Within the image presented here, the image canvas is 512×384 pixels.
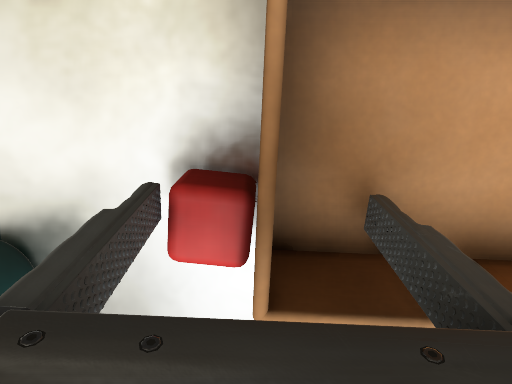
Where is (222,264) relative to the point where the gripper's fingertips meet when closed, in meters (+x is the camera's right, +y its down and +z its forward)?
(-0.025, 0.034, -0.013)

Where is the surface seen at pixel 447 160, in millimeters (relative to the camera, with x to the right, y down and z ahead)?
(125, -21, 217)

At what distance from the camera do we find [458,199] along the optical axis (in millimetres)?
224

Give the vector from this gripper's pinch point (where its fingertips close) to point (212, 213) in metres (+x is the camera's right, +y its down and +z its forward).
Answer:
(-0.030, 0.003, -0.023)

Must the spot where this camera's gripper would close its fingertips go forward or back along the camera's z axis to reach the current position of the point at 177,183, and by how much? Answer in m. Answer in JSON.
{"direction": "back", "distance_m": 0.020}

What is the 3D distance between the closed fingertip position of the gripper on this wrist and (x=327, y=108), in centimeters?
7.3

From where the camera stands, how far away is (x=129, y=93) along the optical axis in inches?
8.48

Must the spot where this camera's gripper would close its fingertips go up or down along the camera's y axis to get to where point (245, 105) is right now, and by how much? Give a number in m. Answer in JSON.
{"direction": "up", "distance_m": 0.066}

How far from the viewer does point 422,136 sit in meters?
0.21

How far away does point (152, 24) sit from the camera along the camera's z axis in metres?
0.20

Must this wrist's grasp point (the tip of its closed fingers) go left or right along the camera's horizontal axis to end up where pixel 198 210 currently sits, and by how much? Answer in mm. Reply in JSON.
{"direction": "left", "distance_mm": 37}

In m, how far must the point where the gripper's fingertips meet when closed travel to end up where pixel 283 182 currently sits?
0.03

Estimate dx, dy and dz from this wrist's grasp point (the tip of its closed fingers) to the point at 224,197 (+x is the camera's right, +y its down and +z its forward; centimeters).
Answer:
(-2.3, -0.6, -2.5)

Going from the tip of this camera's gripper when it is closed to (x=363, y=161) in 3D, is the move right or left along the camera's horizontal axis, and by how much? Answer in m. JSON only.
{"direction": "right", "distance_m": 0.065}

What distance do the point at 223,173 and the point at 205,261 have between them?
5.8 centimetres

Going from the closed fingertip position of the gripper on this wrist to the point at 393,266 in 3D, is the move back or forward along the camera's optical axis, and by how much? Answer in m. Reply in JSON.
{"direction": "back", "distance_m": 0.042}

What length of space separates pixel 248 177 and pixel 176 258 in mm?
68

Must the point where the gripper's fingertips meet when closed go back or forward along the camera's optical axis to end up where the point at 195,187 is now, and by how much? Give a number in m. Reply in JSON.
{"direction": "back", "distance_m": 0.023}

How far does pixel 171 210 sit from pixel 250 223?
45 mm

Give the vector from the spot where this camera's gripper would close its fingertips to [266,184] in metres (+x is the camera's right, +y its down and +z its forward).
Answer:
(-0.001, -0.012, -0.059)
